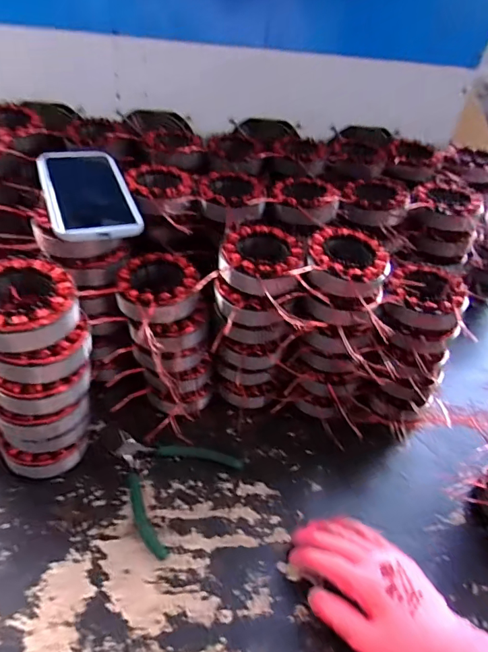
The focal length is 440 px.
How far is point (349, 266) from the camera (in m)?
0.454
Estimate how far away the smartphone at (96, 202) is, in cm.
47.5
